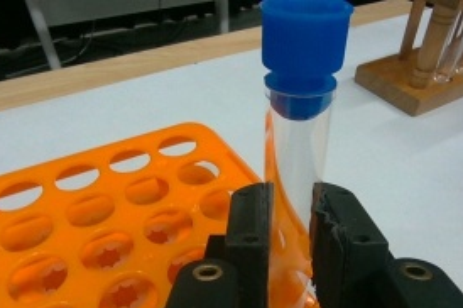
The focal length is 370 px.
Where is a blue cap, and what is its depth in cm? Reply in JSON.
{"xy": [306, 24], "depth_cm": 5.4}
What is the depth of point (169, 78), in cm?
31.5
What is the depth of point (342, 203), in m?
0.089
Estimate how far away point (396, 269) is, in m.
0.072
